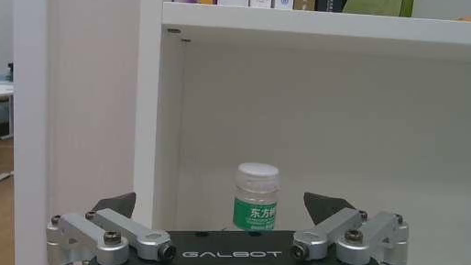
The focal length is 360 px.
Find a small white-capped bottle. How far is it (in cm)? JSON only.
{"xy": [256, 197], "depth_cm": 32.8}
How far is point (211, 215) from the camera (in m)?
0.566
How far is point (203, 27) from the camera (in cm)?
30.7
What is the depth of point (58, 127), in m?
0.566
